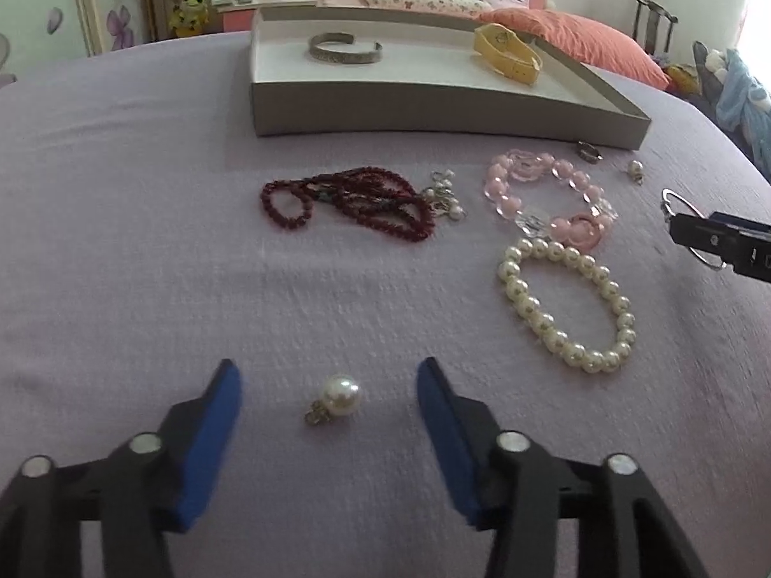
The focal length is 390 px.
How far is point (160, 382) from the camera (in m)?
0.124
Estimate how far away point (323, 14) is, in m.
0.336
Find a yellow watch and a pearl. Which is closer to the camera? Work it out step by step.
Yellow watch: pixel (499, 44), depth ≈ 33.6 cm
Pearl: pixel (340, 392), depth ≈ 11.8 cm
Depths: 11.8 < 33.6
Closer: pearl
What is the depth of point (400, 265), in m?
0.163
